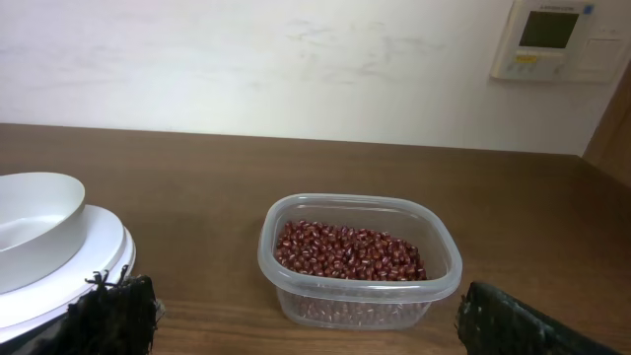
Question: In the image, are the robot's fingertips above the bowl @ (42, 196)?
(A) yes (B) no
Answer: (B)

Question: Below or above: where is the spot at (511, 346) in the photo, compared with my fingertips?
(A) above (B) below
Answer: (B)

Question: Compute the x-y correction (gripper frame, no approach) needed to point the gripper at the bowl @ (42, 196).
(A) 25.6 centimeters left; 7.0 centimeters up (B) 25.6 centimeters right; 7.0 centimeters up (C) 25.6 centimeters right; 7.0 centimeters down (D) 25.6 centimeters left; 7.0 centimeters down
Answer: (D)

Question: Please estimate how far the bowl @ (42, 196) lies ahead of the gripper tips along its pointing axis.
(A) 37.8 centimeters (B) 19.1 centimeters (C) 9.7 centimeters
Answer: (B)

